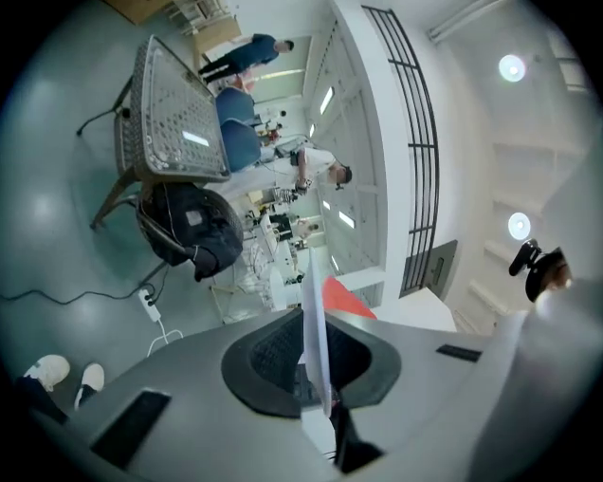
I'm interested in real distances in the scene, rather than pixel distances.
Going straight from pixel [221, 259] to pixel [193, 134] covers 21.6 inches.
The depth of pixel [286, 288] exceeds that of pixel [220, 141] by 29.2 inches.
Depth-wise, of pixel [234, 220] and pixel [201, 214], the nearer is pixel [201, 214].
